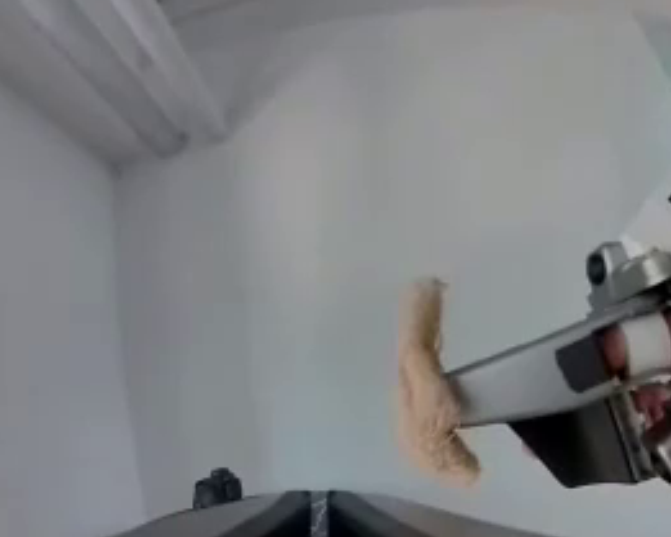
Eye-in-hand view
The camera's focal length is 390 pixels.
further back: the spot at (x=476, y=75) or the scrubber at (x=428, y=386) ... spot at (x=476, y=75)
distance from camera to the spot at (x=307, y=93) (metres) ... 1.47
range to the spot at (x=381, y=407) (metres) ... 1.22
Euclidean the scrubber at (x=428, y=386)–the spot at (x=600, y=510) (metres) ... 1.56
depth of the spot at (x=600, y=510) (metres) ... 1.11
